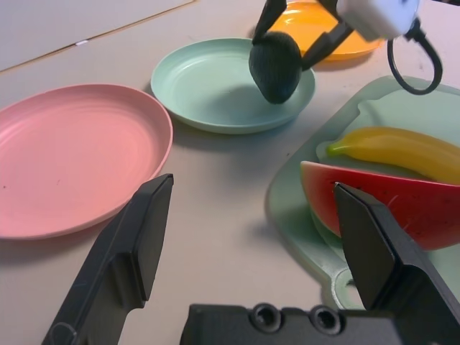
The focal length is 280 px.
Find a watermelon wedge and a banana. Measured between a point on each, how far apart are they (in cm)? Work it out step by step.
Watermelon wedge: at (424, 206), depth ≈ 18.2 cm
Banana: at (419, 152), depth ≈ 25.8 cm
Offset in the image plane ≈ 6.3 cm
Depth offset = 25.8 - 18.2 = 7.6 cm
Distance = √(offset in the image plane² + depth offset²) = √(6.3² + 7.6²) = 9.9 cm
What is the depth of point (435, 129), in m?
0.318
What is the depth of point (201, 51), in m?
0.407
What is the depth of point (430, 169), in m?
0.255
